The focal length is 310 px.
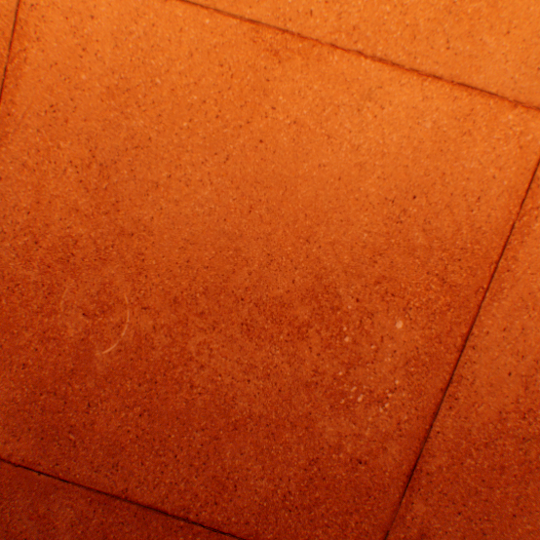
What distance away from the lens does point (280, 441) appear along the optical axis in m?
0.97

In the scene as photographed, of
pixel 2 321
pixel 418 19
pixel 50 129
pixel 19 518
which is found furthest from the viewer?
pixel 19 518

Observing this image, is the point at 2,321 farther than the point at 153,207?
Yes

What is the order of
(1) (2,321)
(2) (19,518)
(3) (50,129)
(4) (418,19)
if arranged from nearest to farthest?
(4) (418,19) → (3) (50,129) → (1) (2,321) → (2) (19,518)

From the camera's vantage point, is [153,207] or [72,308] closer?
[153,207]

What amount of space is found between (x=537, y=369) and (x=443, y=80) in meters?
0.85

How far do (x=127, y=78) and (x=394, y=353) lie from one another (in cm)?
109

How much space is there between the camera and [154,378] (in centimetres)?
98

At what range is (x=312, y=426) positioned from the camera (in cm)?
96

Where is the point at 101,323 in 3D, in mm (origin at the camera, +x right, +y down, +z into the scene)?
(-512, 161, 972)

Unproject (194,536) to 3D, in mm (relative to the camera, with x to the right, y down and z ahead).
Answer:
(-244, 865, 1041)

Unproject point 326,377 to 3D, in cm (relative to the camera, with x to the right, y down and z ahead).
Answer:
(17, 32, 94)

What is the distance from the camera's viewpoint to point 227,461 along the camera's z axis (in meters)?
1.00

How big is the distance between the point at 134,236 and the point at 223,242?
0.88 ft

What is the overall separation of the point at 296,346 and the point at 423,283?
408 millimetres

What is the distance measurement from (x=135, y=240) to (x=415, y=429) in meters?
1.01

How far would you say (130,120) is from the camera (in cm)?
88

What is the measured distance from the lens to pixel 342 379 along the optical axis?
932 mm

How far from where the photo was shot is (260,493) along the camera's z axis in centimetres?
100

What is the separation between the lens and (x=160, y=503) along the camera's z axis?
104 centimetres

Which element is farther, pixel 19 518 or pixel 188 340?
pixel 19 518

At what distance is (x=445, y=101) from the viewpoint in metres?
0.81

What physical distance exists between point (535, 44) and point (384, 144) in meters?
0.45
